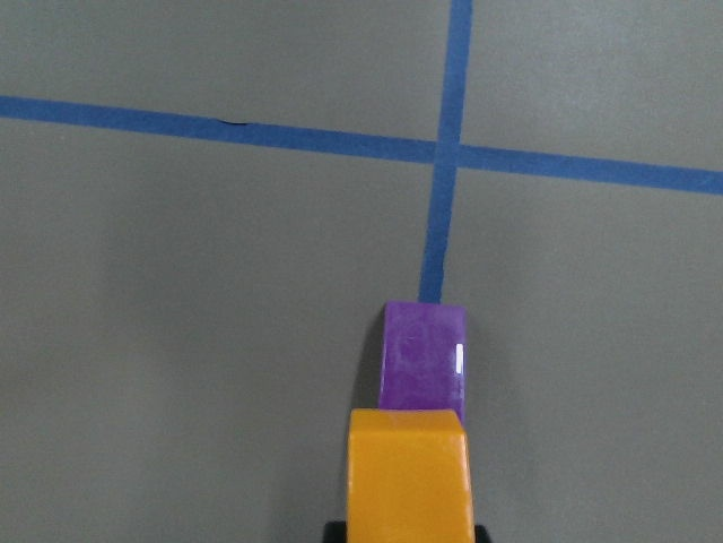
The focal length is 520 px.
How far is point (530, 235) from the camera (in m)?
0.224
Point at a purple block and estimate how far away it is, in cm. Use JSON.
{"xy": [424, 356], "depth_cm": 19.5}
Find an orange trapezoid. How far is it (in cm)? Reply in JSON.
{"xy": [407, 476], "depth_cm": 14.1}
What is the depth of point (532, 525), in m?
0.218
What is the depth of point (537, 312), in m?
0.222
